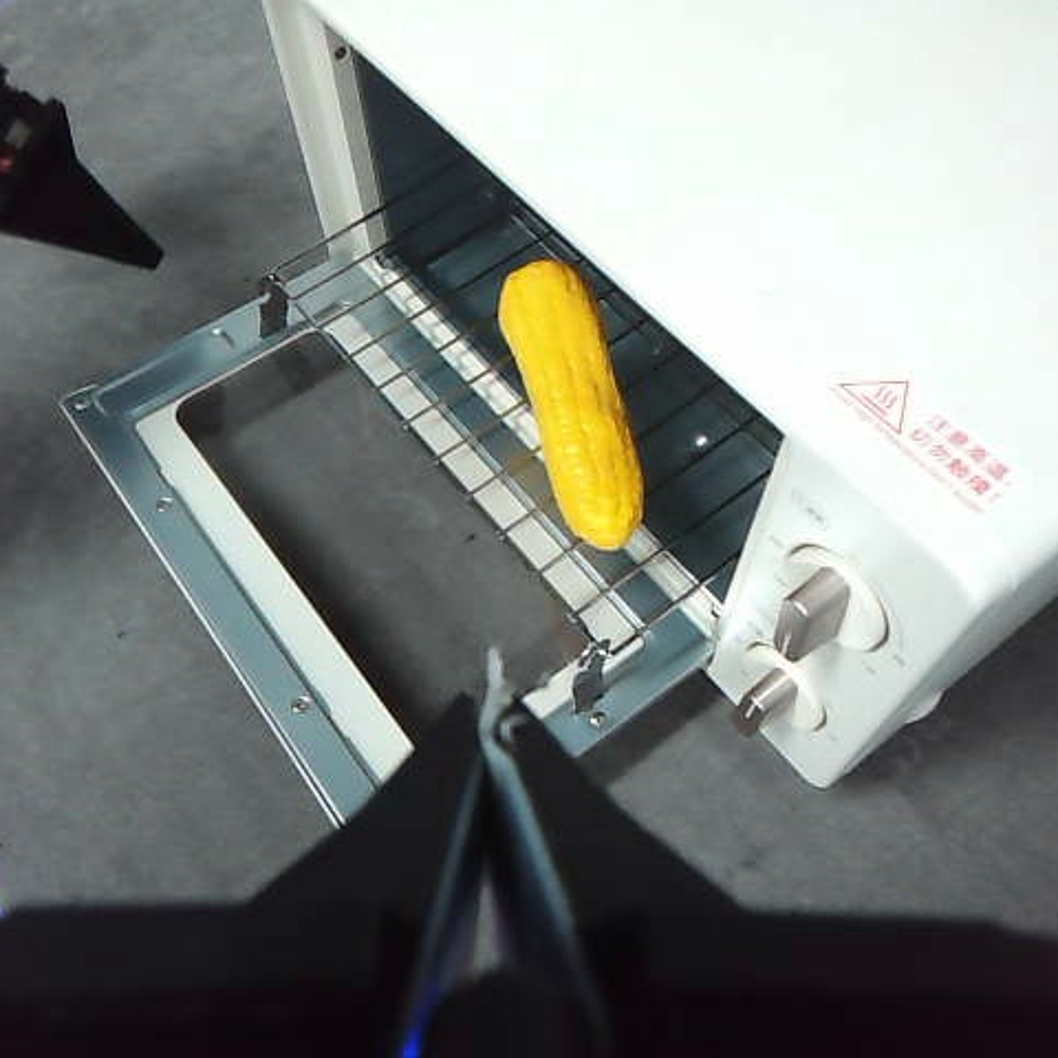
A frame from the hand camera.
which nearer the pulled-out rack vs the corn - The corn
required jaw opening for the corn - 35 millimeters
